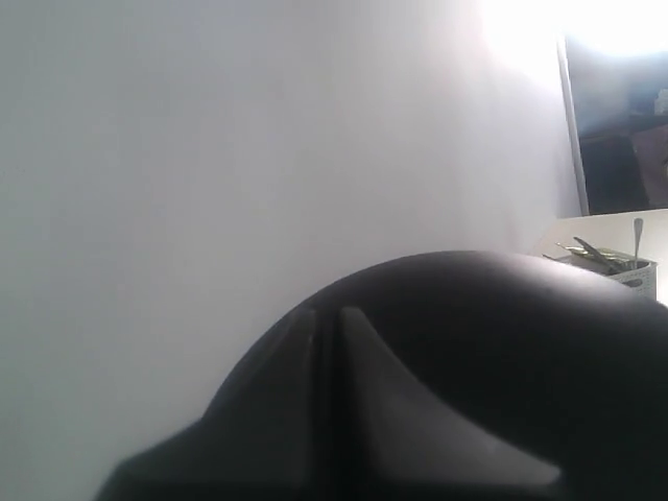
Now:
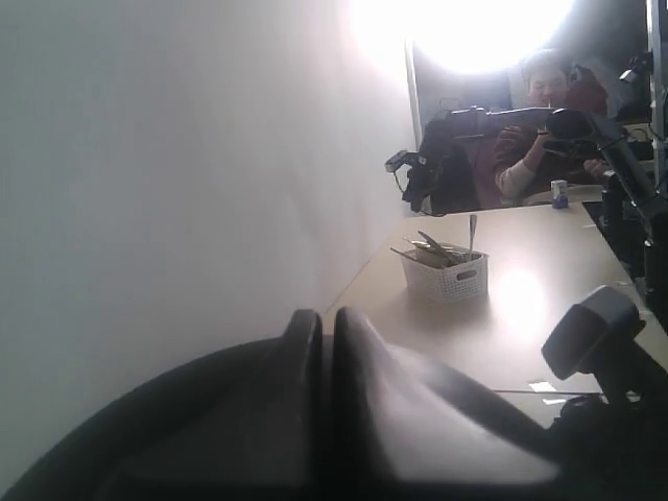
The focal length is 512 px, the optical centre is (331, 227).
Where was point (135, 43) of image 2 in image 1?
[303, 85]
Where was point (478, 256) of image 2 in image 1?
[645, 264]
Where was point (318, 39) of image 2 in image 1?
[463, 48]
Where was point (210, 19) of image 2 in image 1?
[363, 51]
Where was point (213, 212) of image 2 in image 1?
[368, 226]
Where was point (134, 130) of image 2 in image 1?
[303, 161]
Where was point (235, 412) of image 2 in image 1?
on the gripper
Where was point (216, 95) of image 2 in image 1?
[369, 119]
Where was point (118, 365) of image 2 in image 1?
hidden
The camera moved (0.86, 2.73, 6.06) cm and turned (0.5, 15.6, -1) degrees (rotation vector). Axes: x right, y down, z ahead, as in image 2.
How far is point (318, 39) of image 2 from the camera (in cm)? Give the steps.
Same point in image 1: (463, 48)
Lens distortion: small
Corrected for the turn = (463, 48) rotated by (-0.5, -15.6, 1) degrees = (324, 60)
Shift in y = 60 - 39 = 21 px
Pixels from centre = 60 - 227 = -167 px
Depth = (focal length * move down - pixels from centre * move ahead) / shift = (512 * 2.73 - (-167) * 6.06) / 21 = (1397.76 - (-1012.02)) / 21 = 2409.78 / 21 = 114.8 cm
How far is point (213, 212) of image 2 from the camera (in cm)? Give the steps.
Same point in image 1: (368, 226)
Lens distortion: small
Corrected for the turn = (368, 226) rotated by (-0.5, -15.6, 1) degrees = (227, 230)
Shift in y = 230 - 212 = 18 px
Pixels from centre = 230 - 227 = 3 px
Depth = (focal length * move down - pixels from centre * move ahead) / shift = (512 * 2.73 - 3 * 6.06) / 18 = (1397.76 - 18.18) / 18 = 1379.58 / 18 = 76.6 cm
